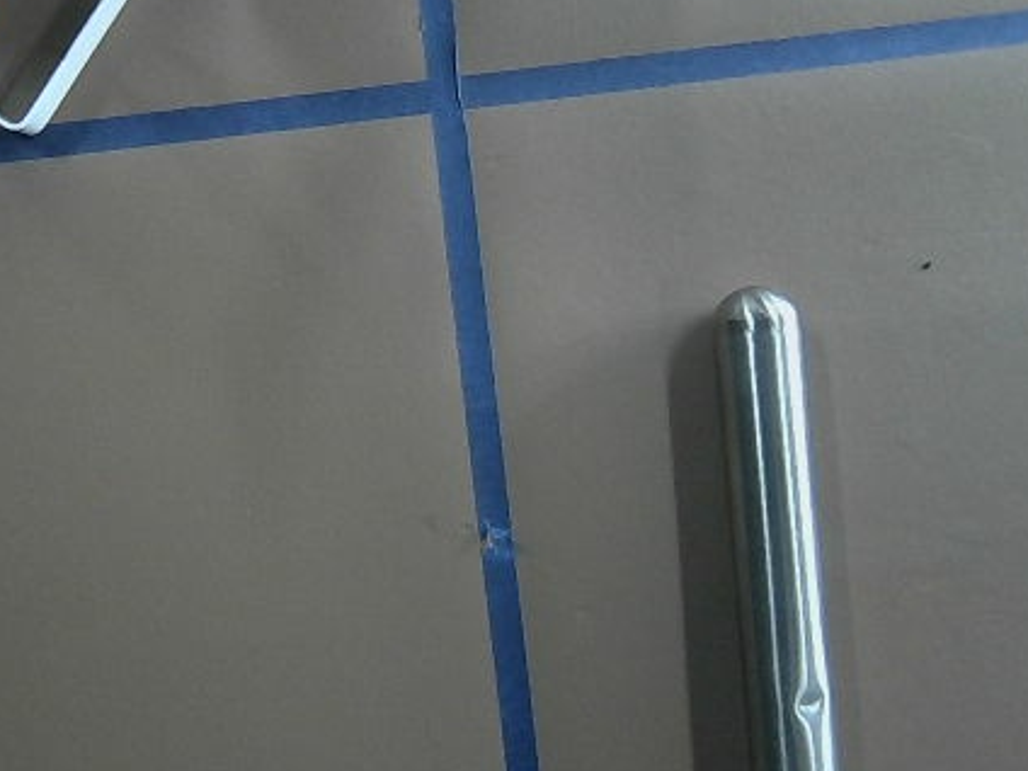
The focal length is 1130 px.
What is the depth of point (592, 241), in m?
0.337
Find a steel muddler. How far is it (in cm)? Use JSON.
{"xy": [772, 600], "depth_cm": 32.5}
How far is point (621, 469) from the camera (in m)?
0.340
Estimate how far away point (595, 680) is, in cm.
34.3
